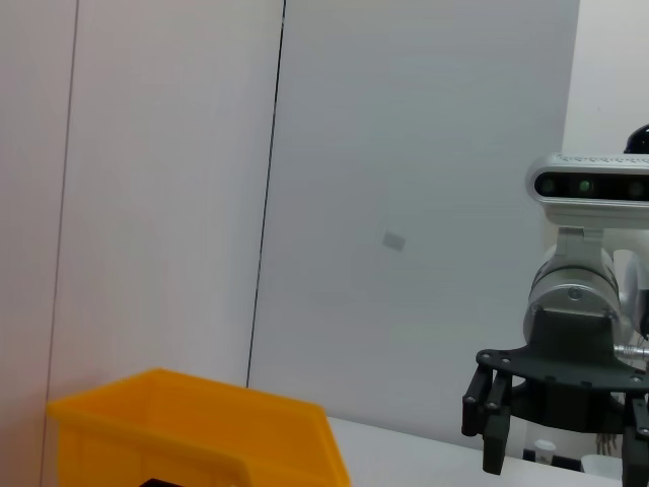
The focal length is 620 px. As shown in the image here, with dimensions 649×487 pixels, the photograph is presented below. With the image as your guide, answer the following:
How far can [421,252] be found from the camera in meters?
0.849

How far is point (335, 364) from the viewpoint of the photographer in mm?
885

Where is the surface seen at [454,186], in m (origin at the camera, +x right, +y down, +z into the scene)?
(0.185, -0.081, 0.834)

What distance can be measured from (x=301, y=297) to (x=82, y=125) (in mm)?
434

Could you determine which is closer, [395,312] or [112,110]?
[112,110]

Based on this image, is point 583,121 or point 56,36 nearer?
point 56,36

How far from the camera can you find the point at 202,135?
0.734 m

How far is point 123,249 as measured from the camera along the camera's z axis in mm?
621

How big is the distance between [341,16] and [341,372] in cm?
50.3

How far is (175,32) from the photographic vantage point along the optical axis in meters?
0.663

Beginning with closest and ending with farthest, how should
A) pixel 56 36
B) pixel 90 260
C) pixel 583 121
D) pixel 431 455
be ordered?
pixel 56 36 < pixel 90 260 < pixel 431 455 < pixel 583 121

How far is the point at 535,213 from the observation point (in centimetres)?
80.6

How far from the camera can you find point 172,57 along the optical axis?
664 millimetres

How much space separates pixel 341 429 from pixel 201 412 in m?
0.295

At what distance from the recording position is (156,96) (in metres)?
0.645

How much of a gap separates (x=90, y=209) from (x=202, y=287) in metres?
0.227

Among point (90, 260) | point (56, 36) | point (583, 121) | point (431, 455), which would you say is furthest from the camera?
point (583, 121)

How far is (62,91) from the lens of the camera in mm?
525

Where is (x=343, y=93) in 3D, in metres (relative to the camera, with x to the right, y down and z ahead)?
(0.036, -0.216, 0.874)

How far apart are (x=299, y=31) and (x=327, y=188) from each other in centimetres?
22.7

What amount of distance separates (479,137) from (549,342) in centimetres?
49.6

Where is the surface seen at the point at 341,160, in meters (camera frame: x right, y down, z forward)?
(0.034, -0.122, 0.878)

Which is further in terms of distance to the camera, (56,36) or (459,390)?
(459,390)
